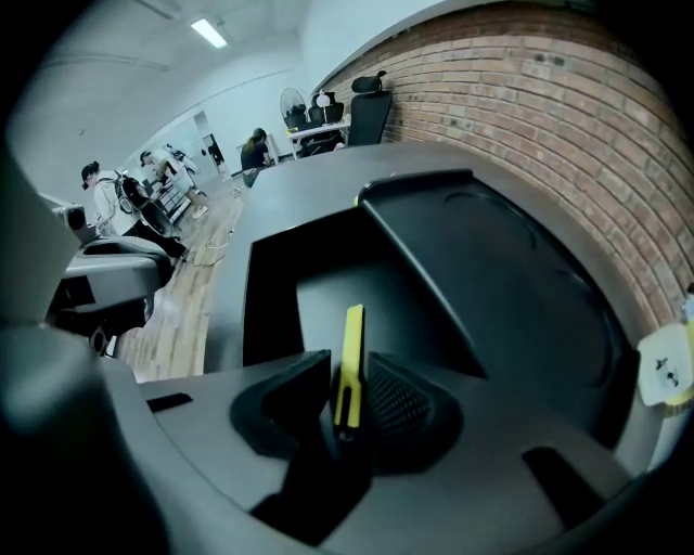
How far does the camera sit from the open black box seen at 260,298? The range from the camera to the open black box seen at 260,298 is 4.9 inches.
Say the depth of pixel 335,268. The picture puts pixel 335,268 at a depth of 6.9 inches.
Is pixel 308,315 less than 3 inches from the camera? No.
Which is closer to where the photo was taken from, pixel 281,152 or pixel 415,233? Of pixel 281,152 and pixel 415,233, nearest the camera position is pixel 415,233.
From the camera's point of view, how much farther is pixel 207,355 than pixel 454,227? The distance from the camera to pixel 207,355 exceeds that to pixel 454,227 by 1.2 inches.
